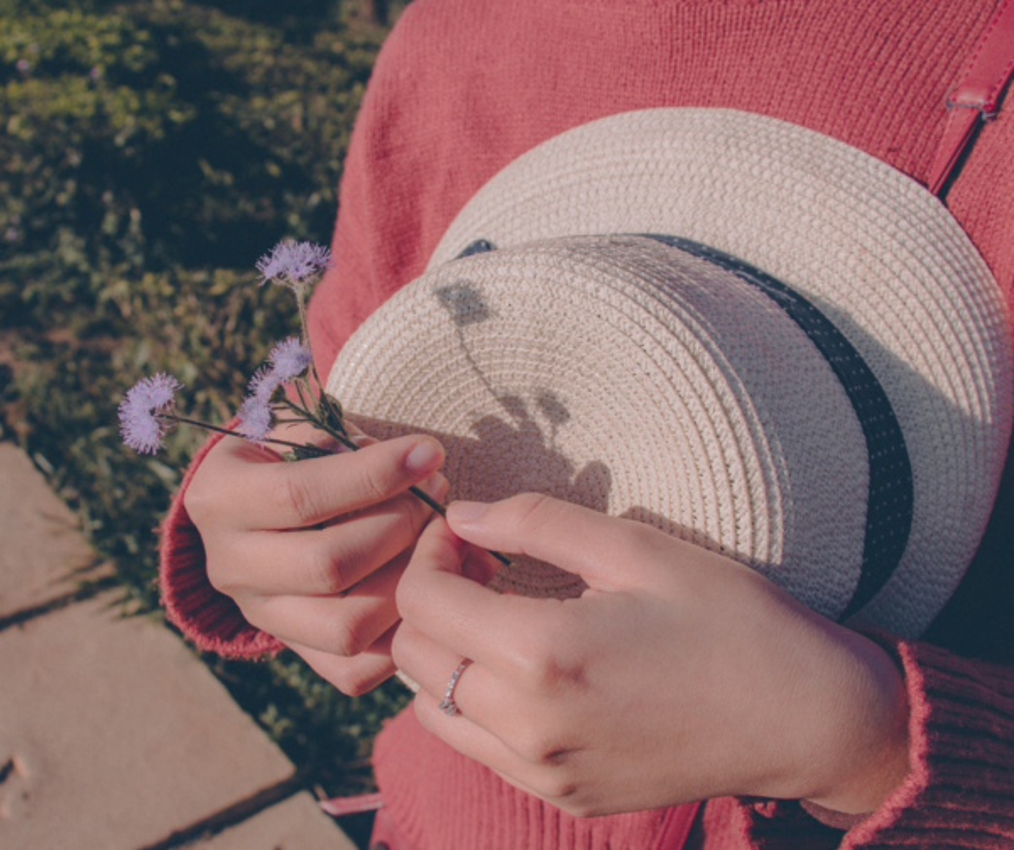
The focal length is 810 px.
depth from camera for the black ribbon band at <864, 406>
32.0 centimeters

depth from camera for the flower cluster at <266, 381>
28.5 centimeters

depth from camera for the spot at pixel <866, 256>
32.1 centimeters

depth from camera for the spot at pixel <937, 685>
29.5 centimeters

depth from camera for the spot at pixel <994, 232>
31.6 centimeters

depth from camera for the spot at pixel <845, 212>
32.1 centimeters

